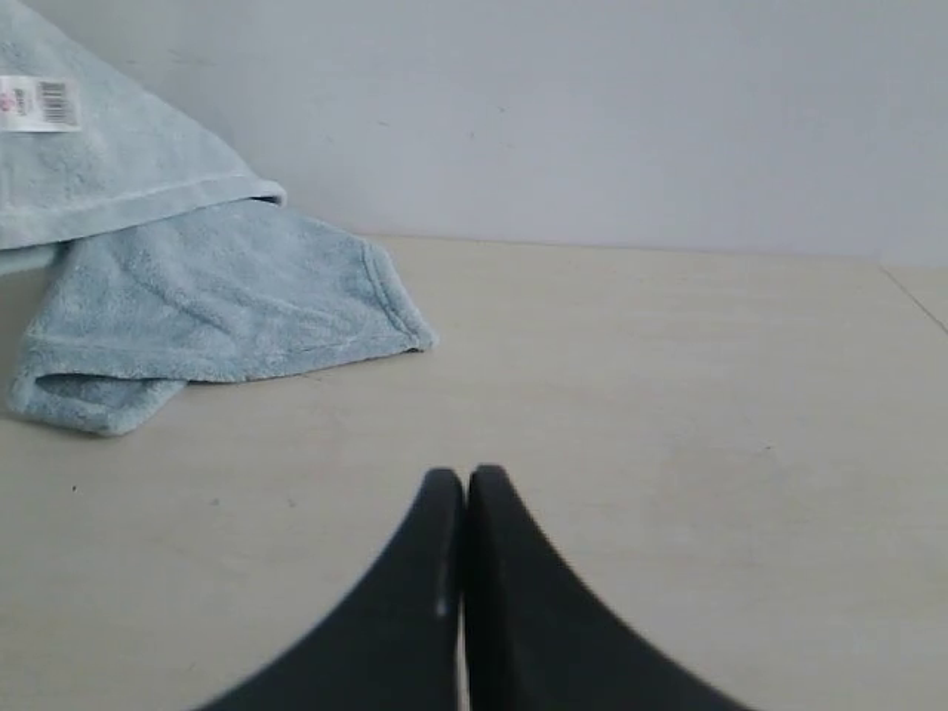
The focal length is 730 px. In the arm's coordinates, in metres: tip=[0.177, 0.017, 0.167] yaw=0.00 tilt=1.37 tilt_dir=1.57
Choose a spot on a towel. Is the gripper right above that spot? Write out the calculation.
Towel: at (194, 295)
Where the gripper would land: below the image
Gap right in the image ≈ -0.176 m
Gap up in the image ≈ 0.338 m
Image right, in the arm's axes = (cos(yaw), sin(yaw)) = (cos(0.00), sin(0.00)) = (1.000, 0.000)
Image up, in the arm's axes = (-sin(yaw), cos(yaw)) = (0.000, 1.000)
Move = gap right · image right + gap up · image up = -0.176 · (1.000, 0.000) + 0.338 · (0.000, 1.000) = (-0.176, 0.338) m
New position = tip + move = (0.177, 0.017) + (-0.176, 0.338) = (0.001, 0.355) m
Distance to move = √((-0.176)² + 0.338²) = 0.381 m
Lined up (within 0.02 m)? 0.381 ≥ 0.02, so no
